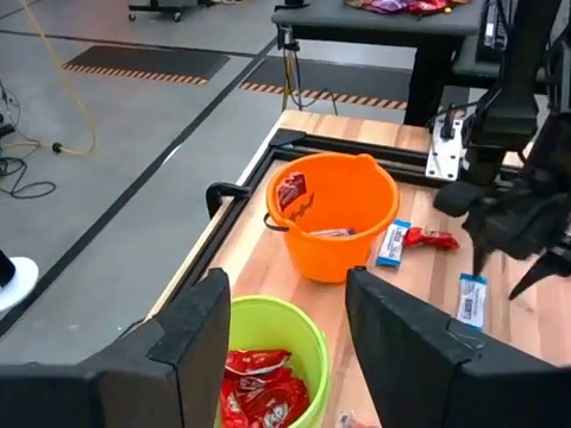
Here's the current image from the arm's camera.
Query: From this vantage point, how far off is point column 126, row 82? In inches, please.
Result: About 117.3 inches
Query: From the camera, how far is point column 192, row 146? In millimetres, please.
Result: About 2283 millimetres
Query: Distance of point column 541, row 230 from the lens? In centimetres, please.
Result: About 36.8 centimetres
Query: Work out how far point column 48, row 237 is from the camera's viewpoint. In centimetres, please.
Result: About 180.3 centimetres
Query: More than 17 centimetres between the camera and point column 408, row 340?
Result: No
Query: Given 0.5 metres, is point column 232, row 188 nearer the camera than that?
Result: No
